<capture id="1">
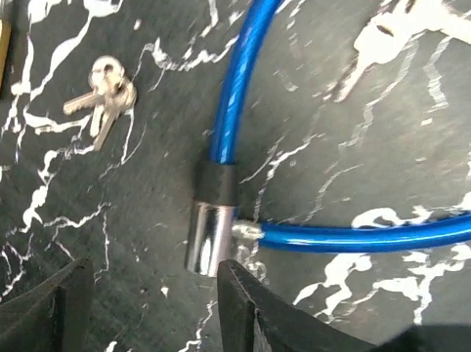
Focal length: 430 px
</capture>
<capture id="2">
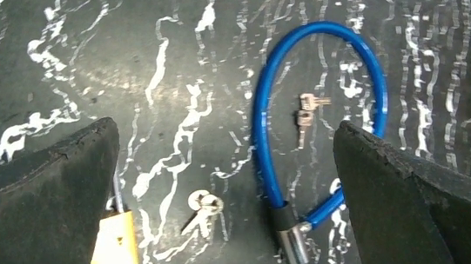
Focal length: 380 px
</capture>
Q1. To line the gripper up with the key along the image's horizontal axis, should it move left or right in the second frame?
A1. right

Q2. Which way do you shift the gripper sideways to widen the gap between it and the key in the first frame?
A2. left

